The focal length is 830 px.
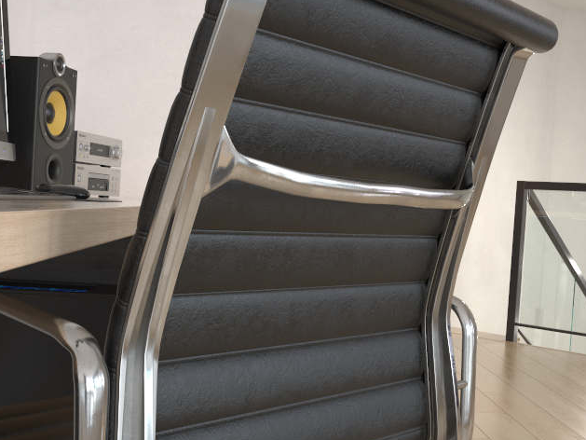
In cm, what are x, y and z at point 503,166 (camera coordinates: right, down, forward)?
(176, -45, 685)

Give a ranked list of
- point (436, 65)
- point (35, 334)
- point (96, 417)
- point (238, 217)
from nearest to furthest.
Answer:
point (96, 417), point (238, 217), point (436, 65), point (35, 334)

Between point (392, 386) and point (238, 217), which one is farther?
point (392, 386)

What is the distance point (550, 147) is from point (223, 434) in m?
7.21

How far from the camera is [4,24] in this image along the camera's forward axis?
1.93m

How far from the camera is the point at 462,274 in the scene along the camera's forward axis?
21.2 ft

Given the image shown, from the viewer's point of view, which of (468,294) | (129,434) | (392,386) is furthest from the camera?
(468,294)

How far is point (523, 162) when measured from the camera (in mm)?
7110

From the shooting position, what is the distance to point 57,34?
110 inches

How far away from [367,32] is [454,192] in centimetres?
20

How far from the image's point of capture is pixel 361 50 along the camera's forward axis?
2.49 ft

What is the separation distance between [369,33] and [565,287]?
4453 millimetres

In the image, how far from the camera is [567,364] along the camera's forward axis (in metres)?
4.41

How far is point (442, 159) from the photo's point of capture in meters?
0.92

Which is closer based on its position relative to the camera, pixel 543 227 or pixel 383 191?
pixel 383 191

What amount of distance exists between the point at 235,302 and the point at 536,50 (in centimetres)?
44

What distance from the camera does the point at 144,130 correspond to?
9.19 ft

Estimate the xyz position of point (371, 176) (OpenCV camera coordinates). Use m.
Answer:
(0.08, -0.04, 0.84)

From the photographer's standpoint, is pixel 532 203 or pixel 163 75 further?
pixel 532 203

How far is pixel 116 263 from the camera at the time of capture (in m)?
2.18

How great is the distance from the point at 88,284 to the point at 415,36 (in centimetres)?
153

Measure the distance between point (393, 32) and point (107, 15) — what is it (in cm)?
219

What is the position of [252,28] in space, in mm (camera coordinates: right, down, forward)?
(-31, -146, 635)
